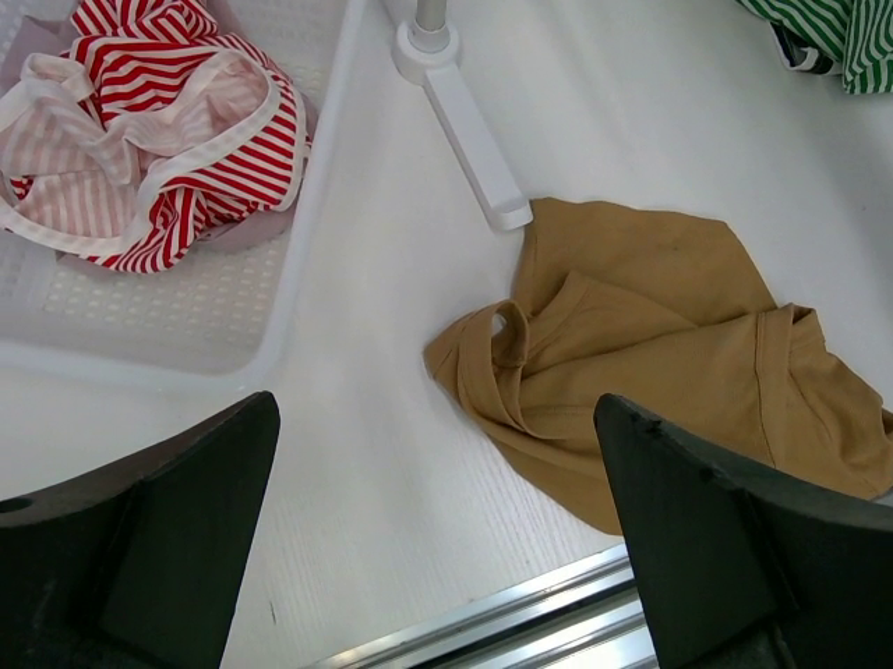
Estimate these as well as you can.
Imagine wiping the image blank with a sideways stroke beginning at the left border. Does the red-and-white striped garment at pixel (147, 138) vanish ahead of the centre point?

Yes.

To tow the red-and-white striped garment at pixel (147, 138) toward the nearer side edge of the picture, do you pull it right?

No.

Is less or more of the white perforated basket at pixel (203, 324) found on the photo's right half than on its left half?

Less.

